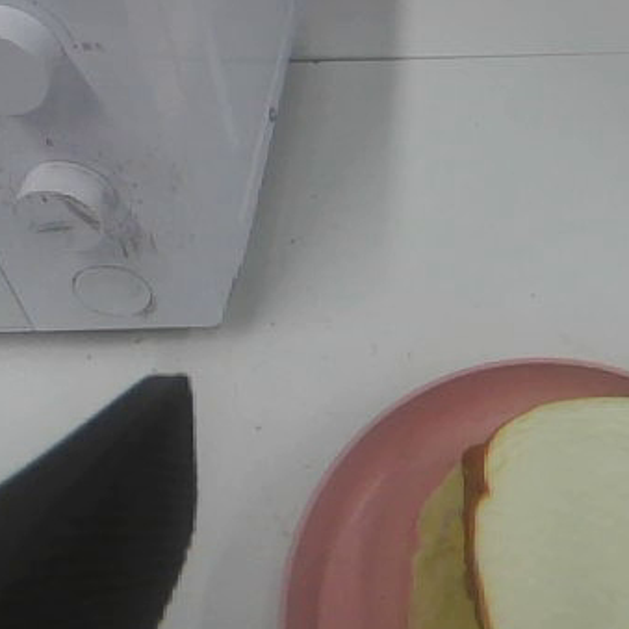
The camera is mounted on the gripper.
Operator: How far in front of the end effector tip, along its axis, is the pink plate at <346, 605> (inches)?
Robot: 7.3 in from the fingertips.
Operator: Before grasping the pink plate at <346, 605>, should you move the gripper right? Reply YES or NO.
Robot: NO.
